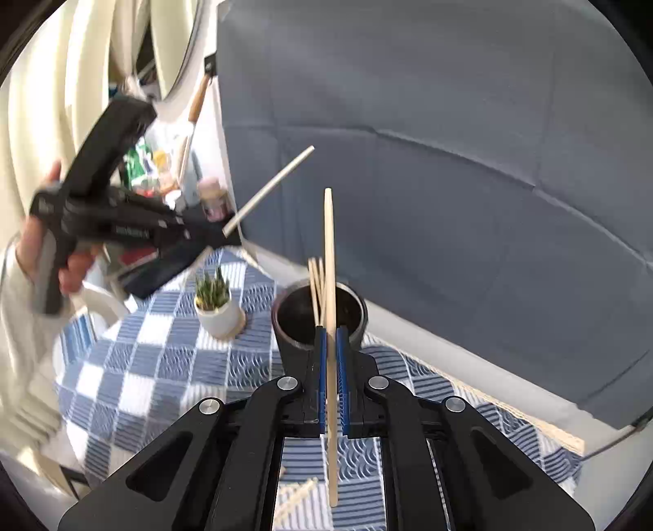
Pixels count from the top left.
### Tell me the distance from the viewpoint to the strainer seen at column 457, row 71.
No strainer in this image.

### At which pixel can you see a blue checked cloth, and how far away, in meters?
column 155, row 360, 0.365 m

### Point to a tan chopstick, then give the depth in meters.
column 329, row 265, 0.136 m

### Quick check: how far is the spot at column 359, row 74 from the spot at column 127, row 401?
0.618 m.

